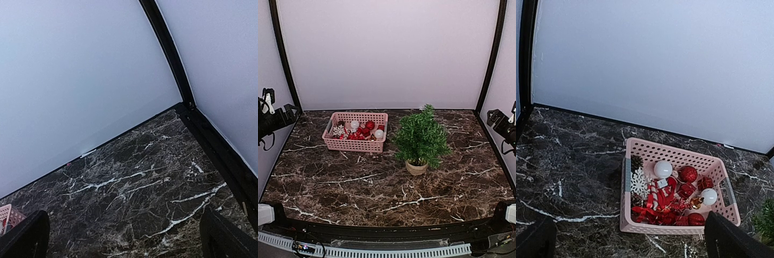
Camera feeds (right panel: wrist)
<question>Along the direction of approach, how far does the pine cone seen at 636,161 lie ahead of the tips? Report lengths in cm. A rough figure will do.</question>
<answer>32 centimeters in the pointing direction.</answer>
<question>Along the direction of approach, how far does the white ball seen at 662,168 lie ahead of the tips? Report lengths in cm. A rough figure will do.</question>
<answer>31 centimeters in the pointing direction.</answer>
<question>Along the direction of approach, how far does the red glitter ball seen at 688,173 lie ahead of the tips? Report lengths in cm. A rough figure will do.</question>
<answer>32 centimeters in the pointing direction.</answer>
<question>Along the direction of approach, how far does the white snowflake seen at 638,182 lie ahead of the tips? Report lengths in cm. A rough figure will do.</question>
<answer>27 centimeters in the pointing direction.</answer>
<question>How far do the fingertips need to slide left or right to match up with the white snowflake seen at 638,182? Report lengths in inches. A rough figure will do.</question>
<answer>Something like 1 inch to the right.</answer>
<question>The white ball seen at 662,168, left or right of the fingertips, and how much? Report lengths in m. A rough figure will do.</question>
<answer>Maybe 0.09 meters to the right.</answer>
